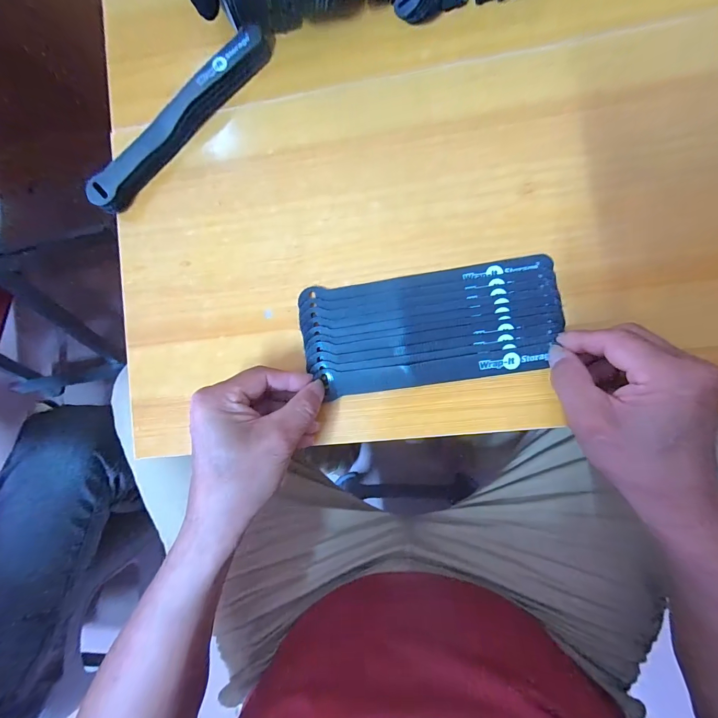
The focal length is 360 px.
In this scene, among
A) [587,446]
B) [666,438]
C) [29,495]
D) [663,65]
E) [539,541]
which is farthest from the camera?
[29,495]

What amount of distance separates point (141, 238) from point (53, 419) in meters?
0.263

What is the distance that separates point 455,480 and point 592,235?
59.9 centimetres

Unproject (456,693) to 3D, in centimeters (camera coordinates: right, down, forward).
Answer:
(6.7, 22.9, 24.9)

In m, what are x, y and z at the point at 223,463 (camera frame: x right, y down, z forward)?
(-0.087, 0.067, 0.233)

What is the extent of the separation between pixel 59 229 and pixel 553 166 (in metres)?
1.246

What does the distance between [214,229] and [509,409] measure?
0.956 feet

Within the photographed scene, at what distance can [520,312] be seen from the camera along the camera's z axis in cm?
28.0

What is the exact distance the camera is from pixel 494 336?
28.3cm

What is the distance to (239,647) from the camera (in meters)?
0.370

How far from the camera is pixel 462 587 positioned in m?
0.360

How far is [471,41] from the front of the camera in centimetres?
30.0

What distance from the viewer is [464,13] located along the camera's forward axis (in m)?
0.296

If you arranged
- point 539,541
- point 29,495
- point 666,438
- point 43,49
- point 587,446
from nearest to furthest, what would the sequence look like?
point 666,438
point 587,446
point 539,541
point 29,495
point 43,49

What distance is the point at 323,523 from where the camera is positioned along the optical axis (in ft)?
1.307

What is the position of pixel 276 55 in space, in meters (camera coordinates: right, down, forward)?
(-0.072, -0.266, 0.318)

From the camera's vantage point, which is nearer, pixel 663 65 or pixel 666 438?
pixel 666 438

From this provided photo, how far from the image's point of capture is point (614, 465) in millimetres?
224

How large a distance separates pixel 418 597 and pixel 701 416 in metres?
0.281

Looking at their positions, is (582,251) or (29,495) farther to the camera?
(29,495)

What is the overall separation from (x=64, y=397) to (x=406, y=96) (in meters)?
1.061

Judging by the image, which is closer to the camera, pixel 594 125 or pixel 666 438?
pixel 666 438

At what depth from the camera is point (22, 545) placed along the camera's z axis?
446mm
